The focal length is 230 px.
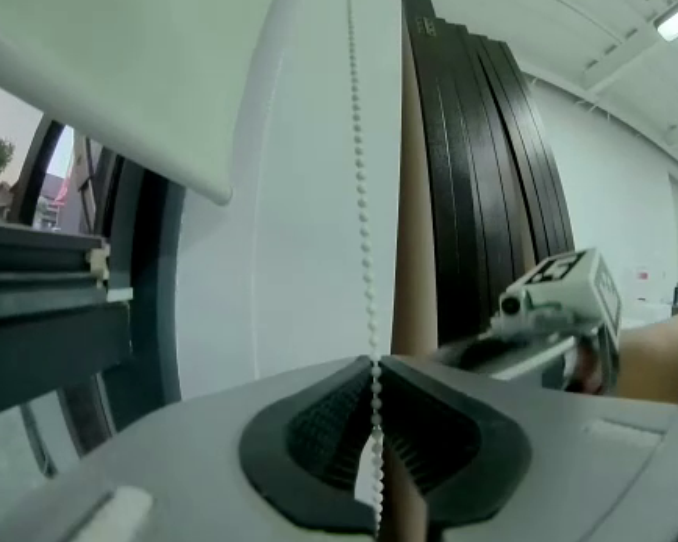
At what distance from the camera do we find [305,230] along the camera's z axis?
0.247m

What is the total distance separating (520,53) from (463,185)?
6.798 feet

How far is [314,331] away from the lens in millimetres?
252

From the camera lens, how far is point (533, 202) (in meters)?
0.392

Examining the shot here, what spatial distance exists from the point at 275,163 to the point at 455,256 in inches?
10.09

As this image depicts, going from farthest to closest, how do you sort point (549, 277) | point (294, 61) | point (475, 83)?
point (475, 83) > point (294, 61) > point (549, 277)

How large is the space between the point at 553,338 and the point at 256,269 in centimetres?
27.0

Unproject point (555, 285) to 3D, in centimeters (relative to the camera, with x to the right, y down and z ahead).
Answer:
(15.4, 1.4, 13.0)

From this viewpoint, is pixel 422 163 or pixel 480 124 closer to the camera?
pixel 422 163

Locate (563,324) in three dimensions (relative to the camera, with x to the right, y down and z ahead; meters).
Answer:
(0.152, 0.042, 0.120)

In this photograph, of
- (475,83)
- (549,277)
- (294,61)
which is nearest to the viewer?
(549,277)

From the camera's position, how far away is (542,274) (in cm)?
15.4

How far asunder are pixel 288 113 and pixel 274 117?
1.8cm

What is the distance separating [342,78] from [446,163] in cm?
18.1

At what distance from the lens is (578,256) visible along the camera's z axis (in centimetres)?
13.8

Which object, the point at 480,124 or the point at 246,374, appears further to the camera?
the point at 480,124

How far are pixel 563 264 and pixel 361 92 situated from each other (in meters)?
0.284

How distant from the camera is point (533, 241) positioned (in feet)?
1.308

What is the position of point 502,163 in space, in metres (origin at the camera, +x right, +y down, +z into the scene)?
(0.342, -0.224, 0.393)

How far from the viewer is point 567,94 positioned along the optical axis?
1.151 m

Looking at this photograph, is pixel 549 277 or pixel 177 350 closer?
pixel 549 277

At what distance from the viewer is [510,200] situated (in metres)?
0.396

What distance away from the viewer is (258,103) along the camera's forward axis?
24.1cm
